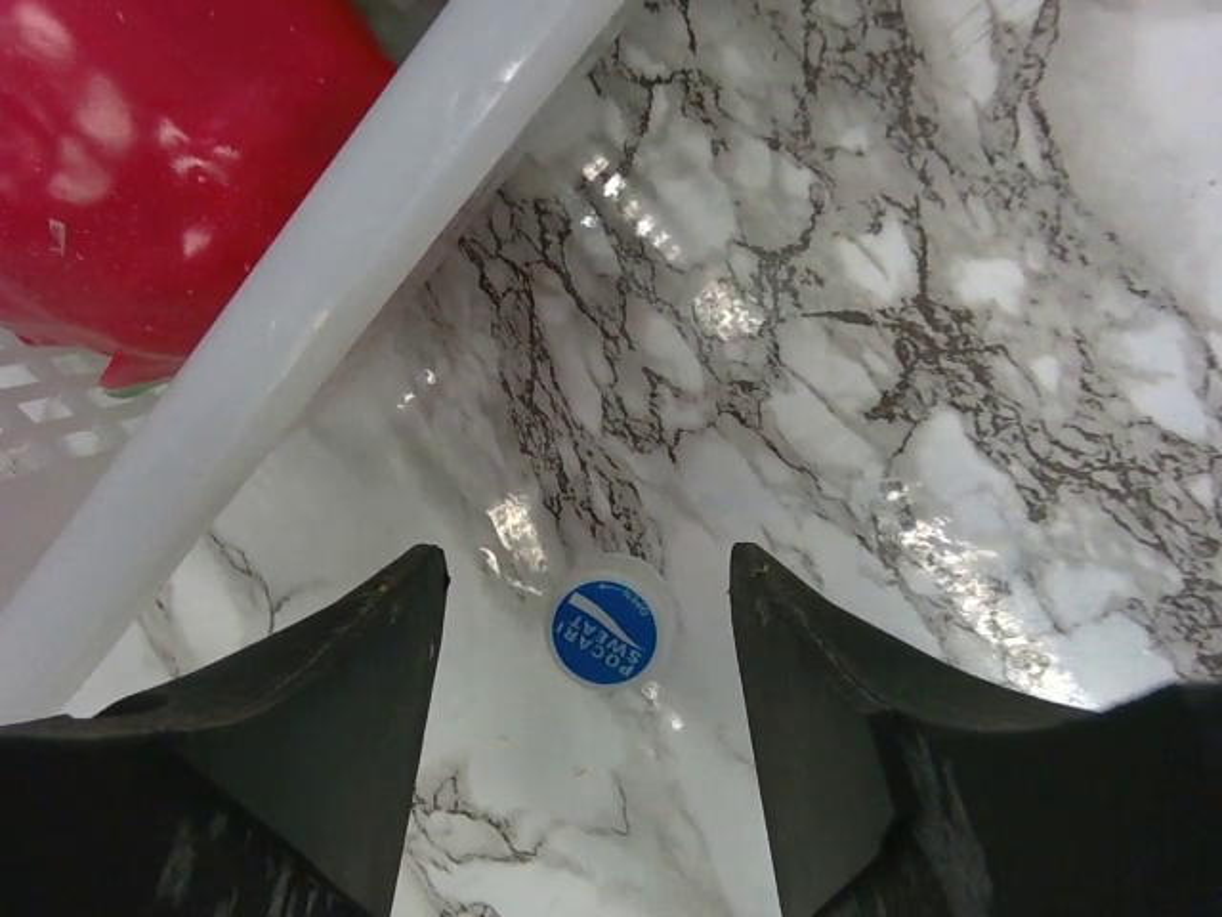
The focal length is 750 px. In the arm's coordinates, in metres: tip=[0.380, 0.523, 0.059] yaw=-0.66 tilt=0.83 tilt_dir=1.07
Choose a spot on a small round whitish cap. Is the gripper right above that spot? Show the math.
Small round whitish cap: pixel (613, 612)
Going straight down, the gripper lands at: (615, 534)
Offset right in the image ≈ 0.002 m
Offset up in the image ≈ -0.015 m
Image right, in the arm's axes = (cos(yaw), sin(yaw)) = (cos(-0.66), sin(-0.66)) = (0.790, -0.613)
Image up, in the arm's axes = (-sin(yaw), cos(yaw)) = (0.613, 0.790)
Move = offset right * image right + offset up * image up = 0.002 * (0.790, -0.613) + (-0.015) * (0.613, 0.790) = (-0.008, -0.013) m
New position = tip + move = (0.380, 0.523) + (-0.008, -0.013) = (0.372, 0.510) m
Distance to move = sqrt((-0.008)^2 + (-0.013)^2) = 0.015 m
Lined up (within 0.02 m)? 0.015 < 0.02, so yes
